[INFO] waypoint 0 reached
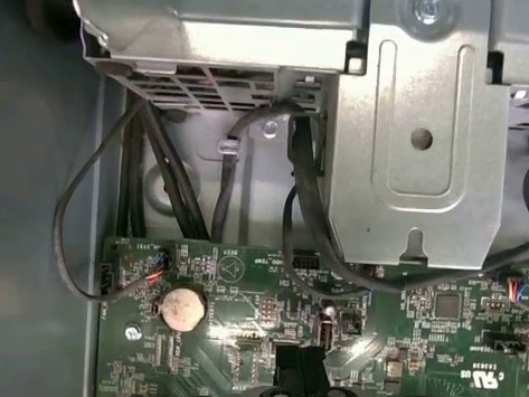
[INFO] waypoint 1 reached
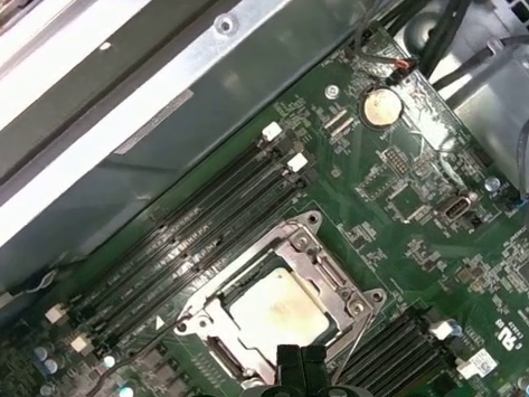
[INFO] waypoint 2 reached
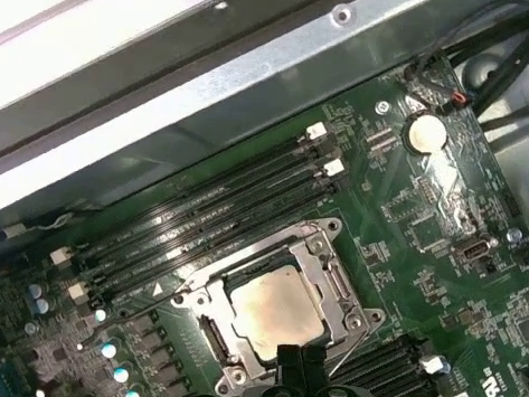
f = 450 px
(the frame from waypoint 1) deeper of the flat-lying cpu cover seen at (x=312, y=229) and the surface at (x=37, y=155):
the flat-lying cpu cover seen at (x=312, y=229)
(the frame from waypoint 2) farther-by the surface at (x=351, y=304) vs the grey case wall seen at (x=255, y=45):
0.147 meters
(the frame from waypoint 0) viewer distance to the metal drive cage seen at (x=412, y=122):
0.122 meters
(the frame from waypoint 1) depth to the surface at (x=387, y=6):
0.239 meters
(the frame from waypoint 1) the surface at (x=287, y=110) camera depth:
0.240 meters
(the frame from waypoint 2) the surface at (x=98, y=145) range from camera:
0.095 meters
